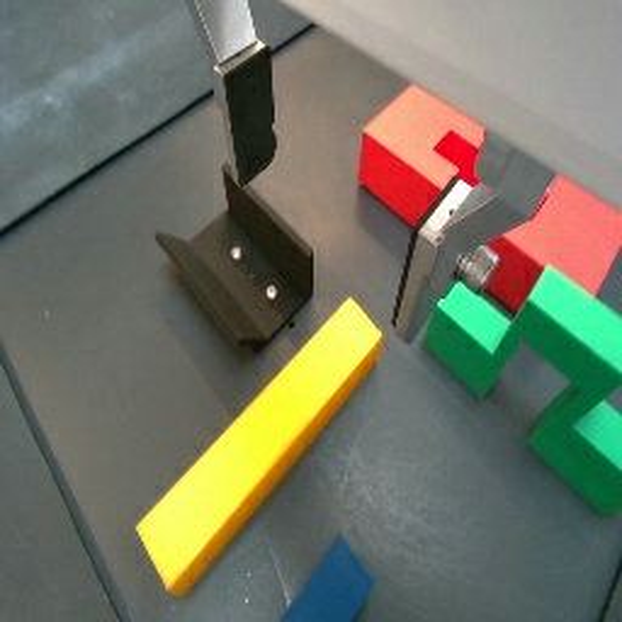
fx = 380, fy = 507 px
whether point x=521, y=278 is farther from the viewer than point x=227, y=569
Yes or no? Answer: yes
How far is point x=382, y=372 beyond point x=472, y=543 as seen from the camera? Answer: 2 inches
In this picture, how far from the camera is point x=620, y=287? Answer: 14 inches
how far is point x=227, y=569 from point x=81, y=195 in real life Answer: 13 inches
